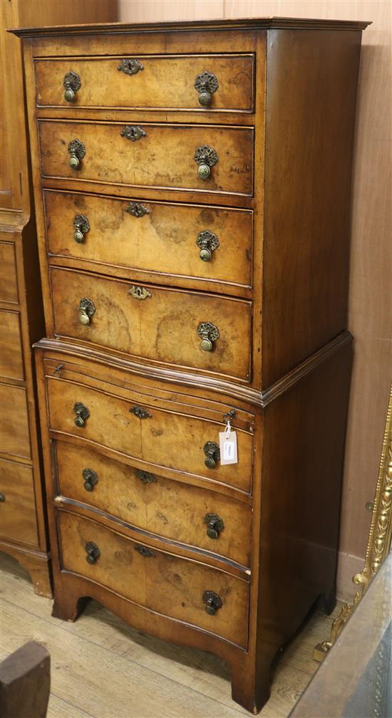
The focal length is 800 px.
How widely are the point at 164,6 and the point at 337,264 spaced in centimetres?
99

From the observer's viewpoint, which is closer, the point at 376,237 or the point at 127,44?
the point at 127,44

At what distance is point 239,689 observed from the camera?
2.22m

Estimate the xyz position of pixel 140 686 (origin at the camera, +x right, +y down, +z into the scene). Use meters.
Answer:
(-0.16, 0.94, 2.29)

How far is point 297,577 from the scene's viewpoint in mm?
2328

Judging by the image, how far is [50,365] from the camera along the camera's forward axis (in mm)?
2305

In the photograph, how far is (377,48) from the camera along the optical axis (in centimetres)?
215

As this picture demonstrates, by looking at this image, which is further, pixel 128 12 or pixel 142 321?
pixel 128 12

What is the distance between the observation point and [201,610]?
7.32 ft

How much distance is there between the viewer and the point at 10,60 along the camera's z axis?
2.17m

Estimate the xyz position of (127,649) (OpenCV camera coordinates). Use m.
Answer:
(-0.21, 0.89, 2.44)

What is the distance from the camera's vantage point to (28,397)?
2.46 meters

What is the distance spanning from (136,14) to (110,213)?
0.87 meters

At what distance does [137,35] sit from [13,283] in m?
0.84

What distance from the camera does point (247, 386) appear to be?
1.95m

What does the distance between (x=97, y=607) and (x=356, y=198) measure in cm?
154

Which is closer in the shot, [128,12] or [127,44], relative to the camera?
[127,44]

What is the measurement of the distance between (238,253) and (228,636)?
41.8 inches

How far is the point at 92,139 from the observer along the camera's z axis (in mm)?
2012

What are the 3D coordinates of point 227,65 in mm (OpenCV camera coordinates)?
(67, -633, 1723)

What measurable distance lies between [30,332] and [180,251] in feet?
2.18
